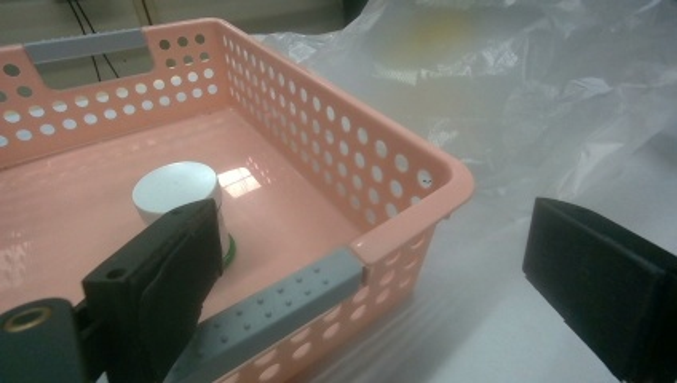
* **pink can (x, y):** not visible
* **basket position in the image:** [384, 171]
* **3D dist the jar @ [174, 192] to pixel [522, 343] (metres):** 0.185
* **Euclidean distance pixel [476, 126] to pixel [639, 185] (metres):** 0.127
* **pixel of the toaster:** can't see any toaster
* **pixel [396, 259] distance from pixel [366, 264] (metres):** 0.043
